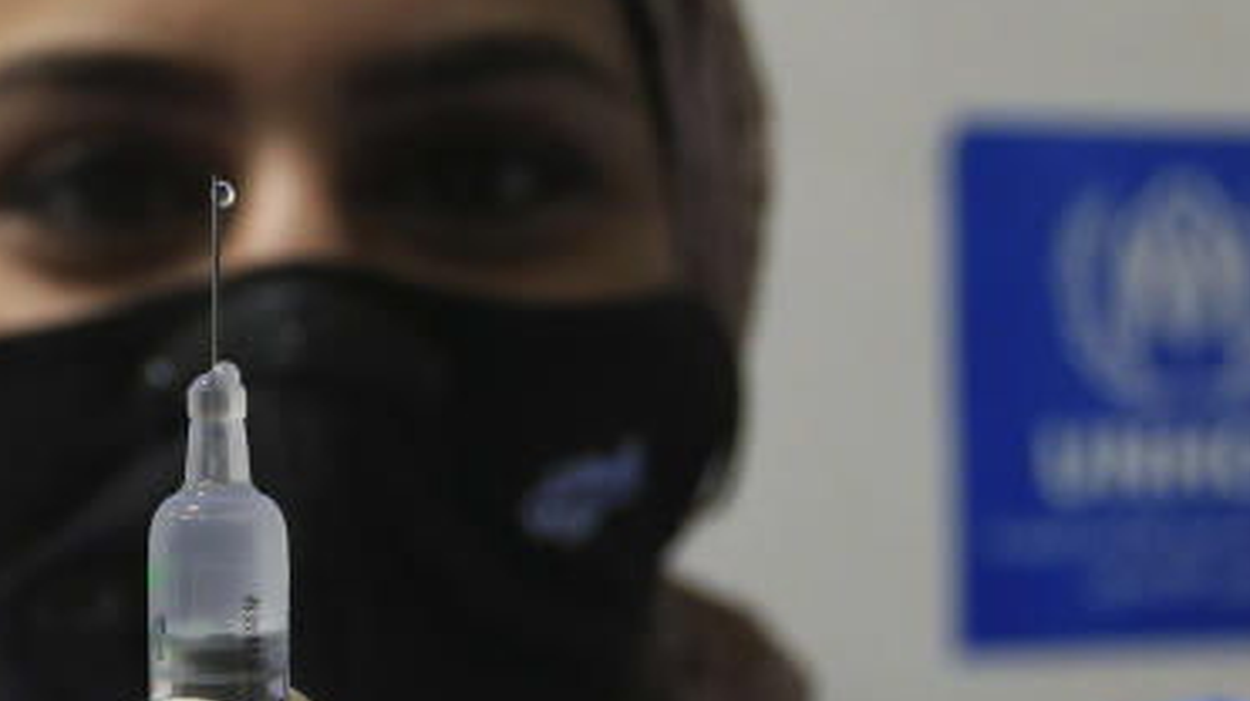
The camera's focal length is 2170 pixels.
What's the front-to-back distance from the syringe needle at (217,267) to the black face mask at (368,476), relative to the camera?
Approximately 6.4 cm.
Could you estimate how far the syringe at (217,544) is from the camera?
That's 22.3 cm.
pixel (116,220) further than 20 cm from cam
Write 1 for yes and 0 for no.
1
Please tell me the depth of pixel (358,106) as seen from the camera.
Somewhere near 37.0 cm.
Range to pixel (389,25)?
37.0 cm.
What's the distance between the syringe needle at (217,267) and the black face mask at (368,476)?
Around 7.1 cm, point to point.
